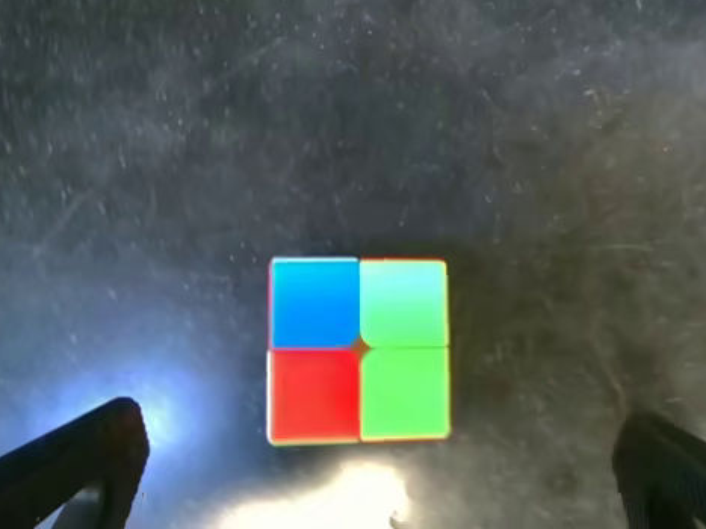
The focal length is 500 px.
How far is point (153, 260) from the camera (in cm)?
18.0
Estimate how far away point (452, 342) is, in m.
0.187
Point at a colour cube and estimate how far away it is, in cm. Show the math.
Location: (359, 387)
Edges: (359, 260), (359, 440)
Apparent span = 440 - 260 = 180 px
True span ≈ 4.8 cm
Distance = focal length * true span / apparent span = 500 * 4.8 / 180 = 13.3 cm
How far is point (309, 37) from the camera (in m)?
0.195
